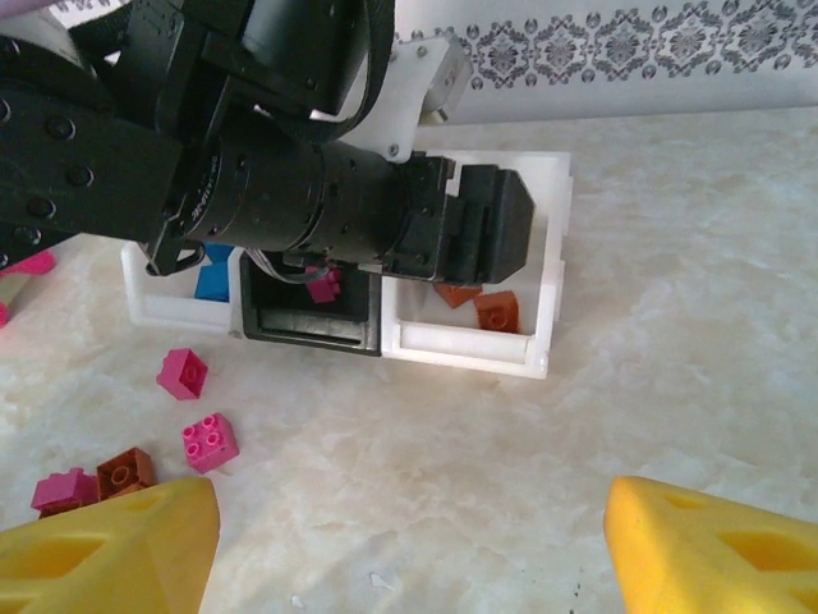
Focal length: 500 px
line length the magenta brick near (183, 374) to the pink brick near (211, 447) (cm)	7
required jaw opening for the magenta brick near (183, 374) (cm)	4
